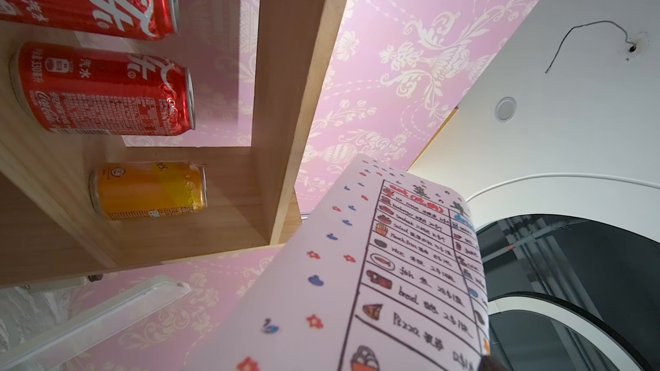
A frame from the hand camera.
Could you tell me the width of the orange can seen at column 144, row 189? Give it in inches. That'd be about 2.4 inches.
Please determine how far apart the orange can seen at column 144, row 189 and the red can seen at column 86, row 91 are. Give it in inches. It comes to 5.1 inches.
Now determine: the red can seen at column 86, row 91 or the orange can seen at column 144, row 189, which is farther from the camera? The more distant is the orange can.
